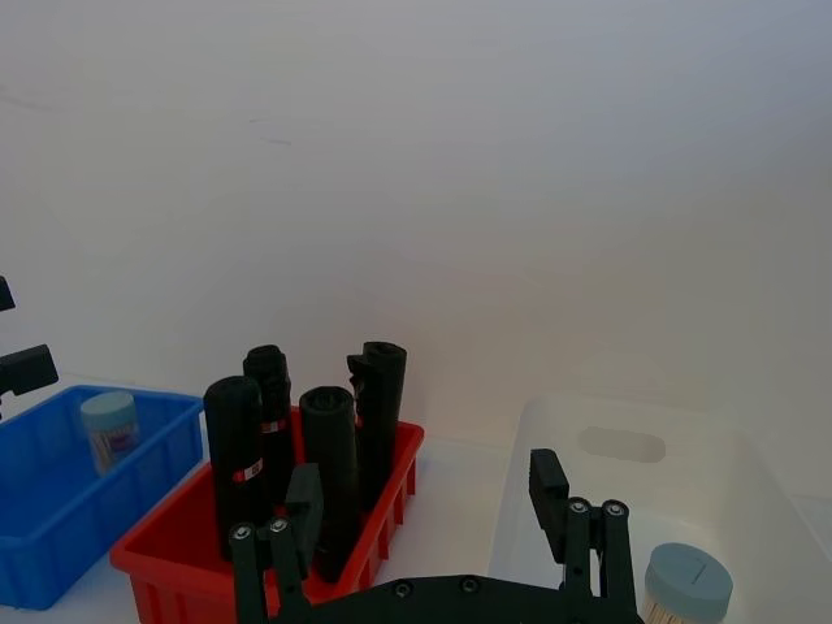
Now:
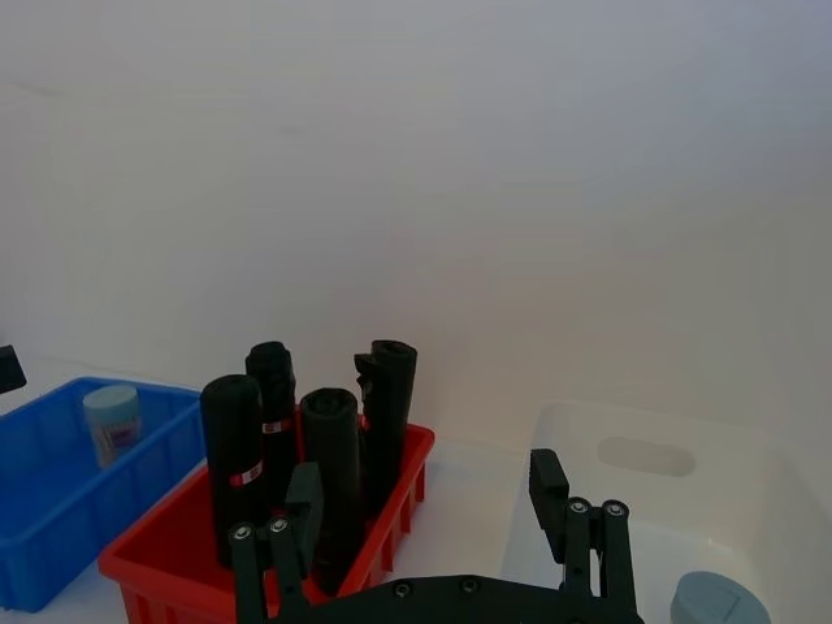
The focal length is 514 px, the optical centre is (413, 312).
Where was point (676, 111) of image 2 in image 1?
[642, 123]
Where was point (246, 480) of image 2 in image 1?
[248, 476]
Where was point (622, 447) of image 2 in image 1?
[600, 437]
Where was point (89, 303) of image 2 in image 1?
[79, 313]
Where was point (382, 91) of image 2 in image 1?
[368, 105]
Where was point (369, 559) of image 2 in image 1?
[366, 549]
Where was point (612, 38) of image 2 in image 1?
[582, 57]
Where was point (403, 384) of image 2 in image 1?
[394, 382]
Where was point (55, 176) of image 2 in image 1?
[44, 188]
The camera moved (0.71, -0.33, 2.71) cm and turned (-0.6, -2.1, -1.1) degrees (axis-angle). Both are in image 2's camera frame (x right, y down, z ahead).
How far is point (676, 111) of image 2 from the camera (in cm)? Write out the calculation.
In image 1: (642, 123)
Lens distortion: small
Without the rotation = (642, 123) rotated by (0.6, 2.1, 1.1) degrees = (670, 118)
Shift in y = 118 - 111 = 7 px, too small to triangulate
Estimated depth ≈ 43.8 cm
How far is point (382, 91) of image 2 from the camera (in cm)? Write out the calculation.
In image 1: (368, 105)
Lens distortion: small
Without the rotation = (368, 105) rotated by (0.6, 2.1, 1.1) degrees = (391, 99)
Shift in x = 391 - 382 = 9 px, too small to triangulate
Estimated depth ≈ 51.8 cm
